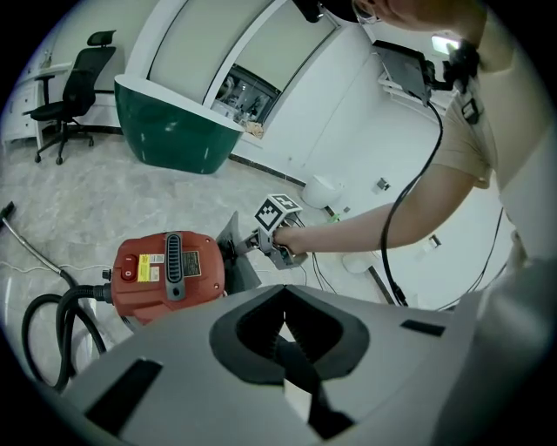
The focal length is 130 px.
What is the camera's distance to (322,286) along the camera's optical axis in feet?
3.513

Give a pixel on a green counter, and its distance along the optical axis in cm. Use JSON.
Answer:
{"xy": [173, 131], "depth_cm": 69.6}

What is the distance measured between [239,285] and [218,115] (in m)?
1.604

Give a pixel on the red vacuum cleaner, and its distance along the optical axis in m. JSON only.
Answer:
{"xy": [166, 272], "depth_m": 0.186}

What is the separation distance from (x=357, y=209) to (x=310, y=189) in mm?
871

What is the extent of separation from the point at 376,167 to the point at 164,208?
2691 mm

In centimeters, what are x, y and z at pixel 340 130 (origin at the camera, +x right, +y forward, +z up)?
(101.8, 188.6, 159.1)

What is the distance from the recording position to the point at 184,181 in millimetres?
952

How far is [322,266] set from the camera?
49.56 inches

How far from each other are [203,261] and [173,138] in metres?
1.080

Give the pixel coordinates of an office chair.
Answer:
[74,91]

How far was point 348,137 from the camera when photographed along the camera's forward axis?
2.024 m

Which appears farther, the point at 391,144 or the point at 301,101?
the point at 391,144

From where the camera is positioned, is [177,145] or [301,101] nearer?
[177,145]

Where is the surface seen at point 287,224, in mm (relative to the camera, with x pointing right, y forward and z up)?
(14, 300, -4)

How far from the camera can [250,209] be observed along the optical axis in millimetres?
1211

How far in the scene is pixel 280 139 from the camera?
1.747 metres

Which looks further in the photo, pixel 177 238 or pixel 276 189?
pixel 276 189

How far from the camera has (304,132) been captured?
1.775 metres

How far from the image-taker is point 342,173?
2218 mm
